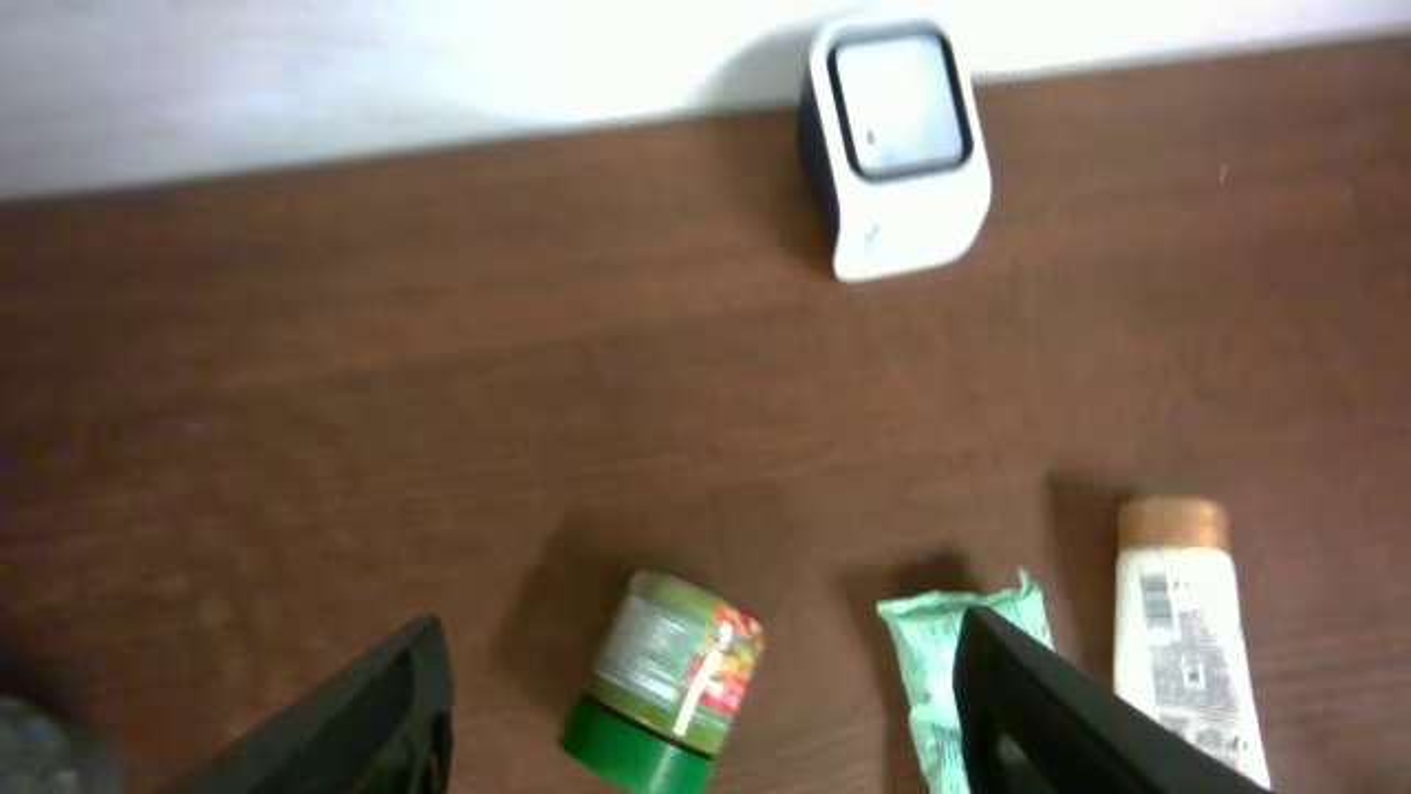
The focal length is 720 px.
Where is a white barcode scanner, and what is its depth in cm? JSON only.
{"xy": [894, 155], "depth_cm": 38.9}
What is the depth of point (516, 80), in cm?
42.7
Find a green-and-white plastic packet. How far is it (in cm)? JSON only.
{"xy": [922, 616], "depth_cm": 33.9}
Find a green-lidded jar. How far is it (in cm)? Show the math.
Position in the image: (653, 713)
Edges: (598, 658), (730, 719)
Size in the image = sqrt((730 - 598)**2 + (719 - 658)**2) = 145 px
Physical size ~ 6.2 cm
Distance from the camera = focal length * physical size / size in the image = 720 * 6.2 / 145 = 30.8 cm
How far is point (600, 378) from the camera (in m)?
0.410
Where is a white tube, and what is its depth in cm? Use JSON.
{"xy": [1182, 662], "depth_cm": 32.7}
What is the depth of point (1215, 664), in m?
0.319
